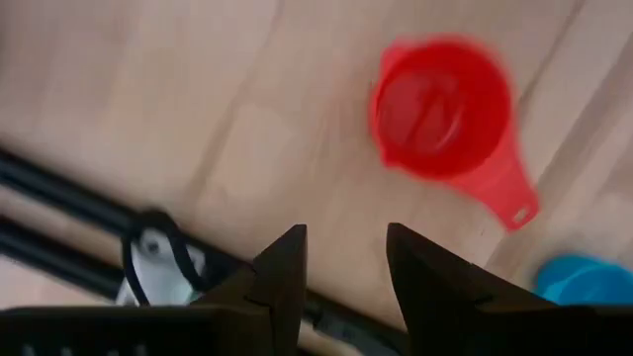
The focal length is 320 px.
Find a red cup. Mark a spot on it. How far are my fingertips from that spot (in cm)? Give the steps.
Where the fingertips would meet: pixel (348, 237), depth ≈ 11.0 cm
Red cup: pixel (440, 120), depth ≈ 23.4 cm
Ahead = object depth − fingertip depth = 23.4 − 11.0 = 12.4 cm
Right of the fingertips ≈ 7.9 cm
Down from the fingertips ≈ -6.4 cm
Total distance = √(ahead² + right² + down²) = √(12.4² + 7.9² + (-6.4)²) = 16.0 cm
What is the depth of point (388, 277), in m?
0.267
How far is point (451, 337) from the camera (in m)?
0.064
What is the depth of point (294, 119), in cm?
24.0
